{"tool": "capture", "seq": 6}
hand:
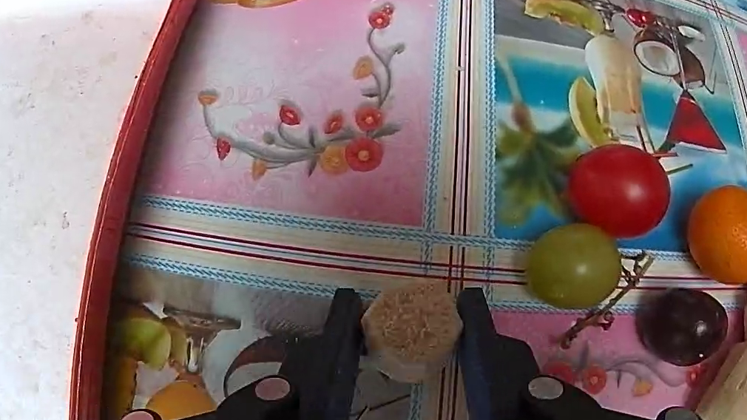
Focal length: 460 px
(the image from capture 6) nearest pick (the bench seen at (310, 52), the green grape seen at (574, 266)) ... green grape
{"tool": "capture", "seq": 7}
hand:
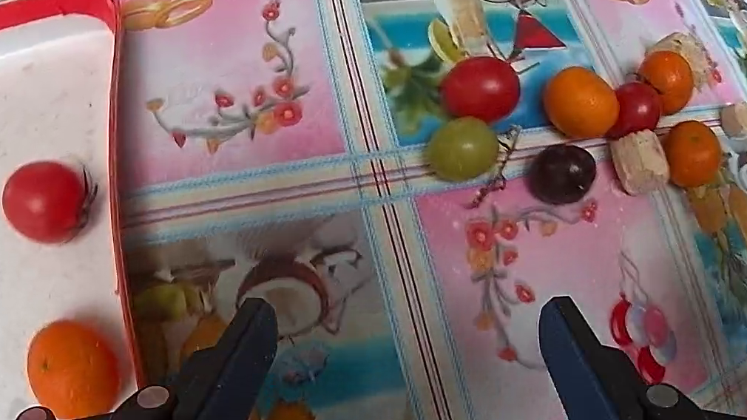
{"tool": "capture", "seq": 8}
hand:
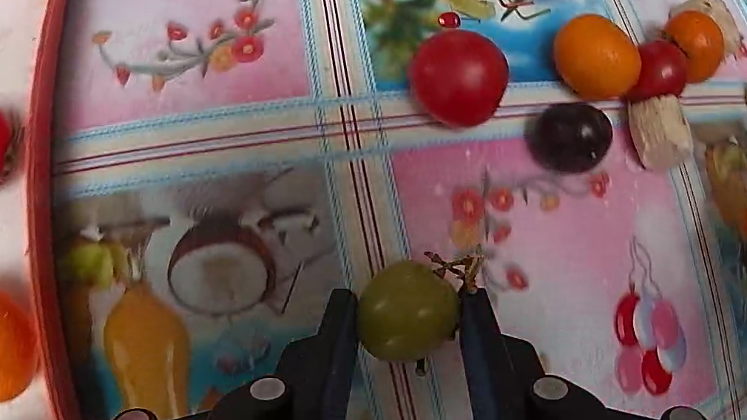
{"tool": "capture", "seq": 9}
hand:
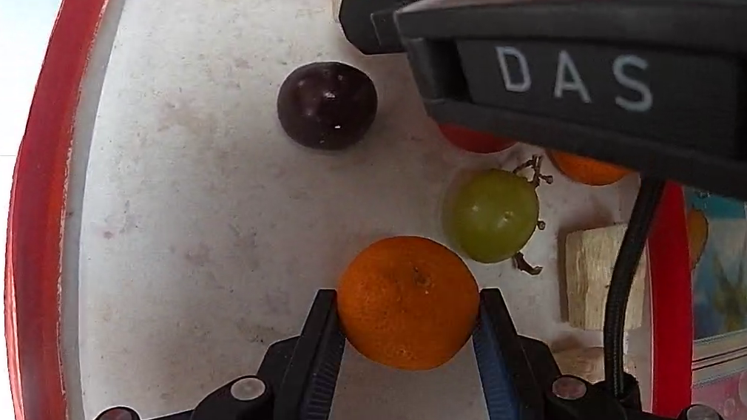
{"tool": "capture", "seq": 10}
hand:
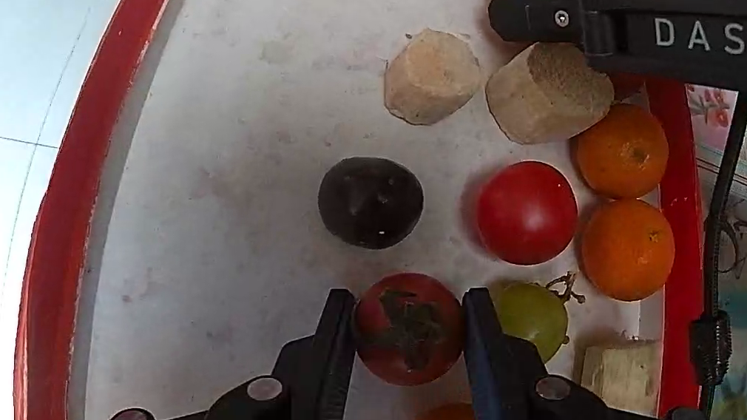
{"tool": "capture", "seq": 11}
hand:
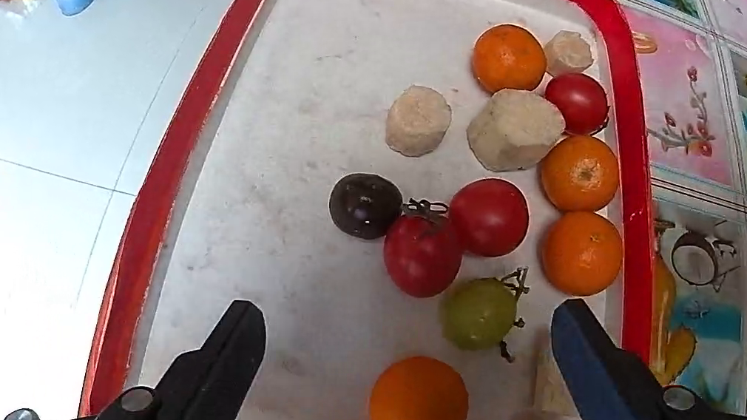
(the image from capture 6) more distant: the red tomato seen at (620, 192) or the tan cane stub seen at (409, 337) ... red tomato
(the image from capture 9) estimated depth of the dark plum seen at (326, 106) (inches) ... 4.7
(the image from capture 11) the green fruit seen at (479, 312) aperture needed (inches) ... 1.1
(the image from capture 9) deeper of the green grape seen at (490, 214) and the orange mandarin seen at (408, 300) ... green grape
